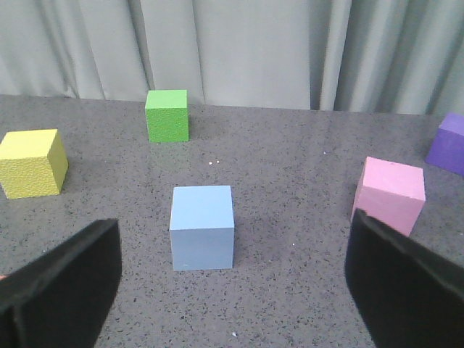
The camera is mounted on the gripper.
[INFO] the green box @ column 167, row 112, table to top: 2.4 inches.
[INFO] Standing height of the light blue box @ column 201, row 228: 2.4 inches.
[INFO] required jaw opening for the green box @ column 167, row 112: 2.4 inches.
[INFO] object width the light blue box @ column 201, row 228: 2.3 inches.
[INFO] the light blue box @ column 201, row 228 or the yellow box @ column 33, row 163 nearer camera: The light blue box.
